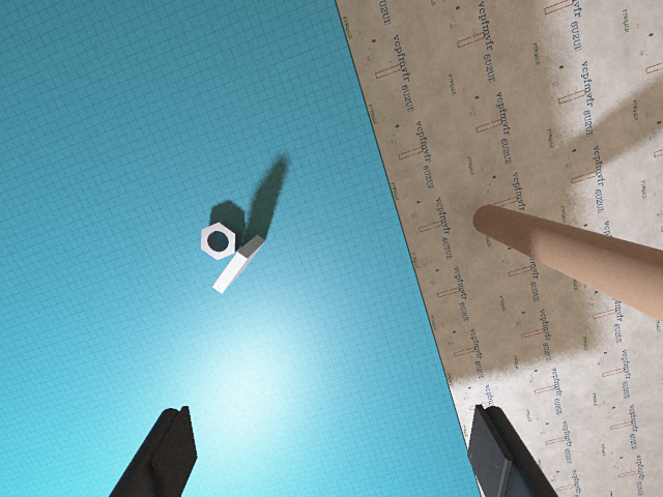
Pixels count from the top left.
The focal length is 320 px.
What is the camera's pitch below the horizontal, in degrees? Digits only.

75

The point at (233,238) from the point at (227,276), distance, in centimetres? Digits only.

6

